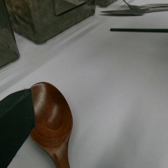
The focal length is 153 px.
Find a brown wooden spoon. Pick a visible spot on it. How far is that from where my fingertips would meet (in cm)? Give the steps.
Where the fingertips would meet: at (107, 94), depth ~ 11.4 cm
Brown wooden spoon: at (52, 121), depth ~ 14.1 cm
Forward = object depth - fingertip depth = 14.1 - 11.4 = 2.7 cm
Right of the fingertips ~ -4.8 cm
Down from the fingertips ~ 2.7 cm
Straight-line distance = sqrt(forward**2 + right**2 + down**2) = sqrt(2.7**2 + (-4.8)**2 + 2.7**2) = 6.1 cm
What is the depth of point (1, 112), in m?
0.06
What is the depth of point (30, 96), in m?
0.08
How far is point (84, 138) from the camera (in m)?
0.14
